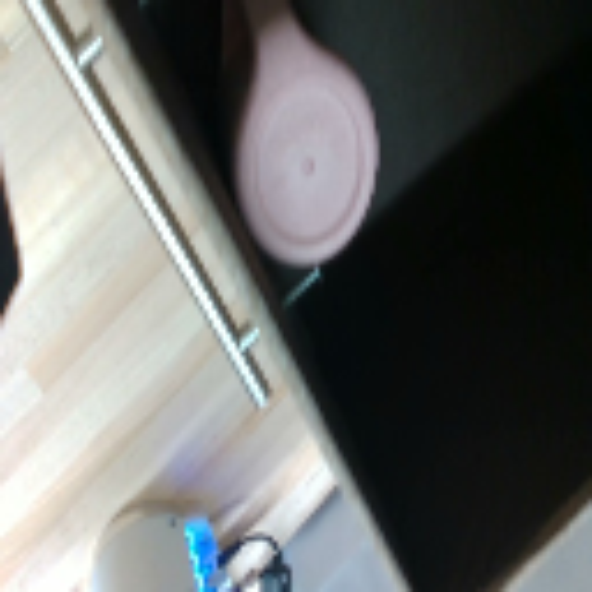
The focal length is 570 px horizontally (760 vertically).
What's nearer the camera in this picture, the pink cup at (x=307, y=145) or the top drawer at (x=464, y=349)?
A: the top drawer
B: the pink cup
B
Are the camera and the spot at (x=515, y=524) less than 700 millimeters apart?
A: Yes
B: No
A
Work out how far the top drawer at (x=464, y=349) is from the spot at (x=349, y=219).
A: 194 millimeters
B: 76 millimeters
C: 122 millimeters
C
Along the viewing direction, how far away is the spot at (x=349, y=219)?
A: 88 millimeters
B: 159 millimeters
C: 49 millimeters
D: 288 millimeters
D
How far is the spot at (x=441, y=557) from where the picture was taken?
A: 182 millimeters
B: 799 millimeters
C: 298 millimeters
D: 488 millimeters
C
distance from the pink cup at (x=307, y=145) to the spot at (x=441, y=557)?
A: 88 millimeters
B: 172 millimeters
B
